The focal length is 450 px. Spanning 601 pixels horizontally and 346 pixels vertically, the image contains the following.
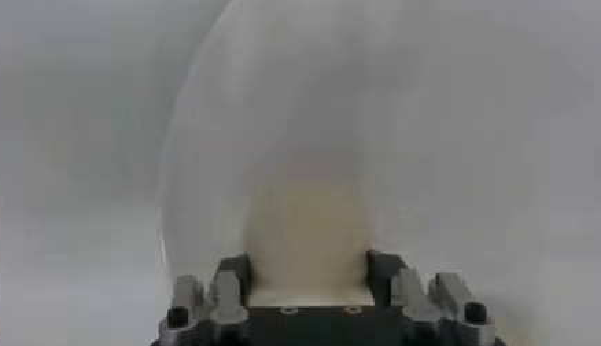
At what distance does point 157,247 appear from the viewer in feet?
0.818

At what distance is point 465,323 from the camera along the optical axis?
0.152 m

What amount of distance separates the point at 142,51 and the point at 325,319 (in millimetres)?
167

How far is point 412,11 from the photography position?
0.222 meters

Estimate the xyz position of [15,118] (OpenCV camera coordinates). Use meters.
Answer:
(-0.154, -0.029, 0.239)

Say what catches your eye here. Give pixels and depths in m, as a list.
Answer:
- white plate (534, 106): 0.237 m

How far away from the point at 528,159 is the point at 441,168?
0.047 m

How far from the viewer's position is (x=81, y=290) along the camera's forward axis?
0.251 meters

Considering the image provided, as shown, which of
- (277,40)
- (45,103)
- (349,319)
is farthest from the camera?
(45,103)

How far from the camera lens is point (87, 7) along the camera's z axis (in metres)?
0.233

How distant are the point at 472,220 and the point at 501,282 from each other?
4.0cm

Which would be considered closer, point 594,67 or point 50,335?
point 594,67

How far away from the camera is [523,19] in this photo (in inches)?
8.89

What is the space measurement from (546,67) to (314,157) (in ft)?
0.419

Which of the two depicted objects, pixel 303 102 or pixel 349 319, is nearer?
pixel 349 319

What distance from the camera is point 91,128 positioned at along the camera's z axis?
0.789 ft

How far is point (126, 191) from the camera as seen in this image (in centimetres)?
24.5

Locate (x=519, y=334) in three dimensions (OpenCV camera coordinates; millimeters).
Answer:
(122, 90, 257)
